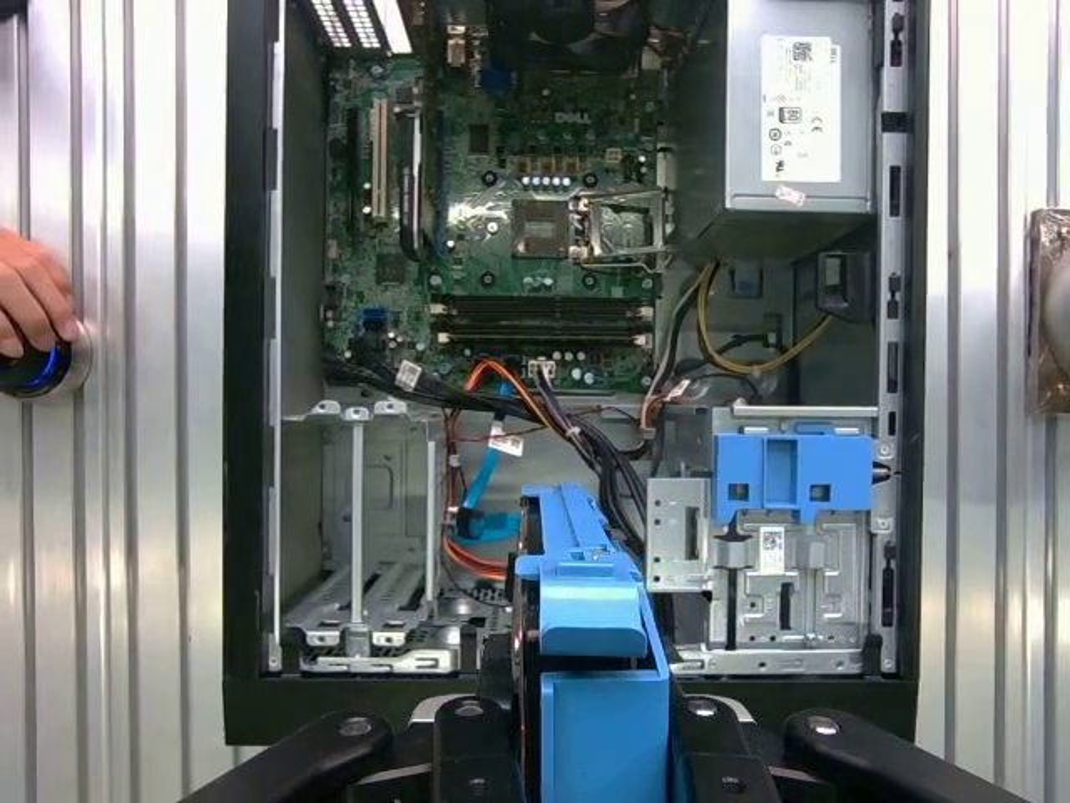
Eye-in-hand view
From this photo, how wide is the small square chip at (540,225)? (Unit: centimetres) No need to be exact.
4 cm
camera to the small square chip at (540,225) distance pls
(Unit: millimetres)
489 mm
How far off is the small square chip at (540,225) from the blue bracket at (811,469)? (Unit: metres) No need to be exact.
0.26 m
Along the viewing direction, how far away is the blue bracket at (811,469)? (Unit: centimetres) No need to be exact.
34 cm
